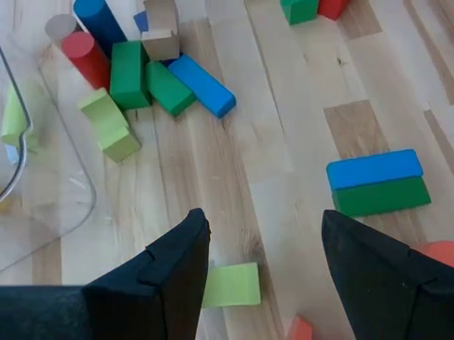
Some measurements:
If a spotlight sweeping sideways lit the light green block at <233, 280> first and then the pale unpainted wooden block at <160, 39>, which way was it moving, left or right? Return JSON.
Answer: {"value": "left"}
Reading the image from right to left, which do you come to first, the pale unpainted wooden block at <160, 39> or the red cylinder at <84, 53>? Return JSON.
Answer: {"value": "the pale unpainted wooden block"}
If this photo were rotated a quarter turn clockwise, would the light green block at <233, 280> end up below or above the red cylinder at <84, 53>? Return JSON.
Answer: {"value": "below"}
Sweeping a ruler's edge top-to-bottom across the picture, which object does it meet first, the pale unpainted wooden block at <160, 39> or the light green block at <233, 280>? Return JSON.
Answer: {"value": "the pale unpainted wooden block"}
